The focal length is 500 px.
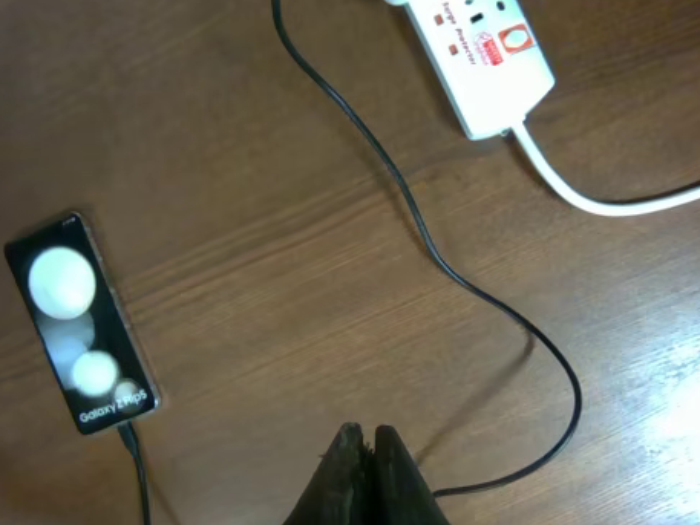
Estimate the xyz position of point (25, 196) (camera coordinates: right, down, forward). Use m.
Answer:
(-0.259, -0.053, 0.407)

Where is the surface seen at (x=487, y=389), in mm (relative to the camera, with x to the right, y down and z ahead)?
(101, 93, 359)

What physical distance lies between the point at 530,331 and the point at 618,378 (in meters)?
0.071

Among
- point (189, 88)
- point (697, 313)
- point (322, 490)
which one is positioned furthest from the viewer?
point (189, 88)

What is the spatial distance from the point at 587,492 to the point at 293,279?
0.873 ft

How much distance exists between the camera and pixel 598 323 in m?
0.348

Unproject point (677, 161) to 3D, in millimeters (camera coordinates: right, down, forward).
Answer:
(231, -71, 338)

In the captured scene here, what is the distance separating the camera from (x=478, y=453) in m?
0.361

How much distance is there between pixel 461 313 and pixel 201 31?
0.950 feet

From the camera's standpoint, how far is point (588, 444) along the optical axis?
35.0 cm

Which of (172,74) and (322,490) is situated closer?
(322,490)

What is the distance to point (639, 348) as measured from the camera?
0.344m

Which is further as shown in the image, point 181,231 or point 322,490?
point 181,231

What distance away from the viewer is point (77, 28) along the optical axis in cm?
39.8

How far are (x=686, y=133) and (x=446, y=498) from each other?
314 millimetres

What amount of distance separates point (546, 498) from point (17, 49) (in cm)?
53.4

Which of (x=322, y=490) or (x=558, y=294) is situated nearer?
(x=322, y=490)

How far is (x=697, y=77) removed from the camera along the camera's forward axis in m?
0.336

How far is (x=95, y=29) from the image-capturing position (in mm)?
396

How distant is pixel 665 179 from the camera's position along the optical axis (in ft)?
1.113

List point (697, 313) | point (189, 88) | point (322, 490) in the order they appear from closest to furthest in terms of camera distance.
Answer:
point (322, 490) < point (697, 313) < point (189, 88)

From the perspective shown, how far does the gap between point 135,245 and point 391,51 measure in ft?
0.802

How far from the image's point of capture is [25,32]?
1.327ft
